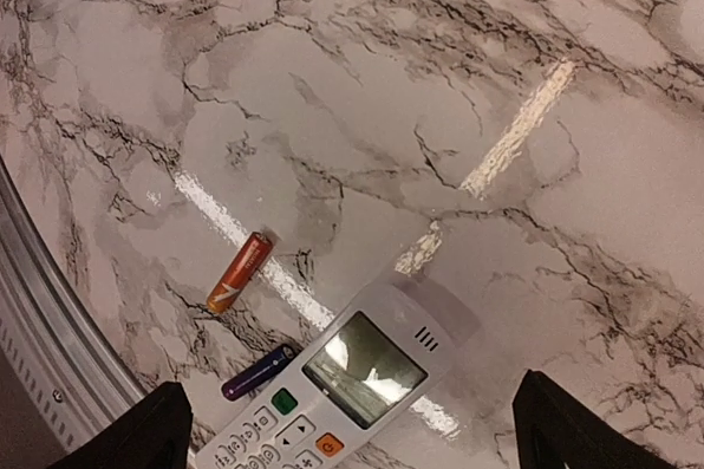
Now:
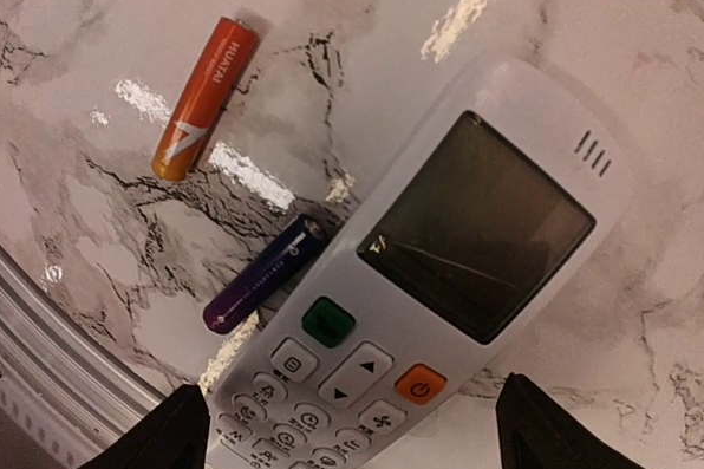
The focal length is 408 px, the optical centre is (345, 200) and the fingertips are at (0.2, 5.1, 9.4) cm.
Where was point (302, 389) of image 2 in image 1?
[267, 436]
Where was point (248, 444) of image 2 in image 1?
[232, 467]
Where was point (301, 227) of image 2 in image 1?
[281, 351]
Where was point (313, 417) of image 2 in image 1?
[270, 454]
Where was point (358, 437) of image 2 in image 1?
out of view
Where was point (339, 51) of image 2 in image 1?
[313, 260]
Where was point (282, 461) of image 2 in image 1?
out of view
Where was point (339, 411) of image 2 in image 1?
[285, 453]
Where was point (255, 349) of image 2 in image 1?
[246, 410]
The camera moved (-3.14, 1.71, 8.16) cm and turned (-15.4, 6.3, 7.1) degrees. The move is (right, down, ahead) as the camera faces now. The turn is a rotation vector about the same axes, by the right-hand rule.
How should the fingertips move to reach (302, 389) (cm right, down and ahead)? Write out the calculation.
In image 1: (267, 436)
Lens distortion: too large to triangulate
Depth by eye ≈ 9.2 cm
Right of the camera ≈ -1.0 cm
Down from the camera ≈ 4.6 cm
From the fingertips = (right, down, depth) - fingertips = (-1.0, 4.6, 9.2) - (0.2, 5.1, 9.4) = (-1.2, -0.5, -0.2) cm
Between the fingers? yes
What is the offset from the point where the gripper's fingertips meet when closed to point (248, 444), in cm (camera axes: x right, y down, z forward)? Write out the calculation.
In image 1: (232, 467)
Lens distortion: too large to triangulate
Depth by eye ≈ 10.0 cm
Right of the camera ≈ -2.8 cm
Down from the camera ≈ 7.0 cm
From the fingertips = (right, down, depth) - fingertips = (-2.8, 7.0, 10.0) - (0.2, 5.1, 9.4) = (-3.0, 1.9, 0.6) cm
Between the fingers? no
